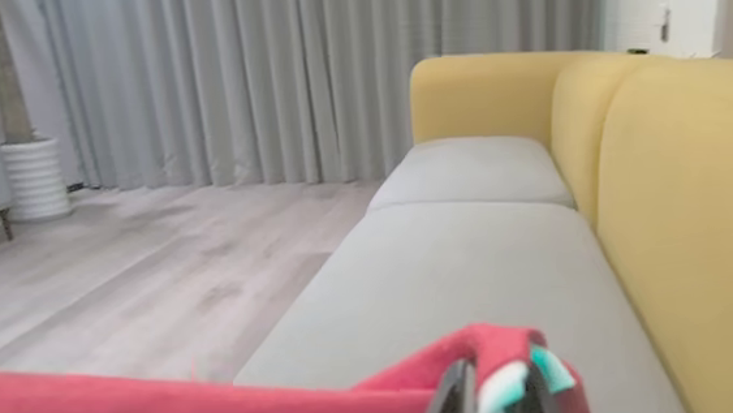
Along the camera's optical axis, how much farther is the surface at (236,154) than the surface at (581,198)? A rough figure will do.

approx. 2.3 m

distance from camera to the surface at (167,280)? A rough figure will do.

approx. 2.4 m

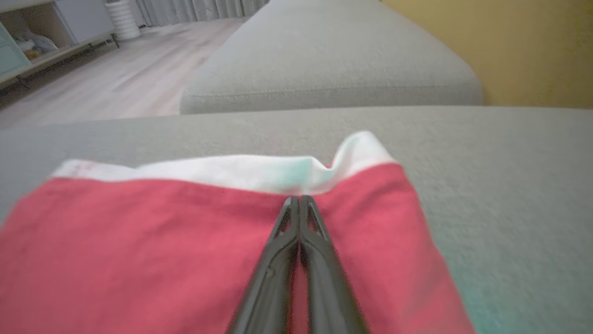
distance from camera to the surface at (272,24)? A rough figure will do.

approx. 0.6 m

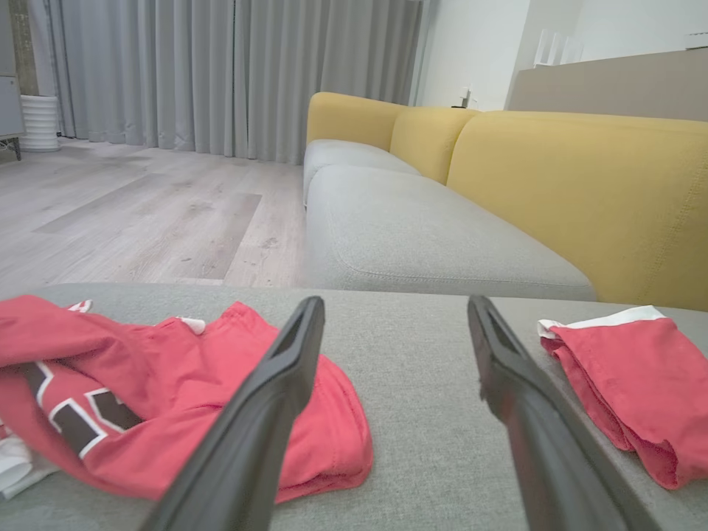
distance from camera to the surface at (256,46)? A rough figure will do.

approx. 3.2 m

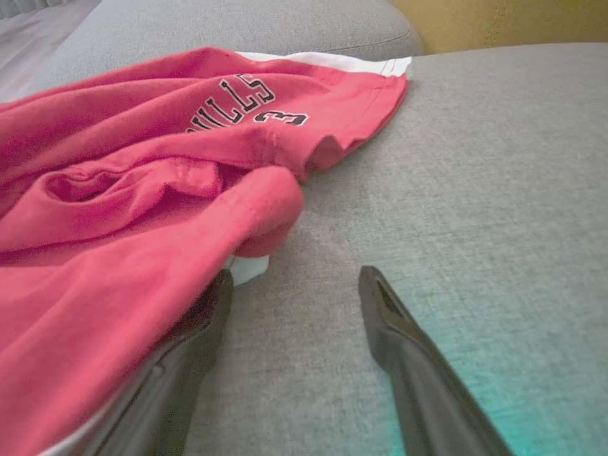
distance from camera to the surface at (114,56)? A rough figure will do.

approx. 0.4 m

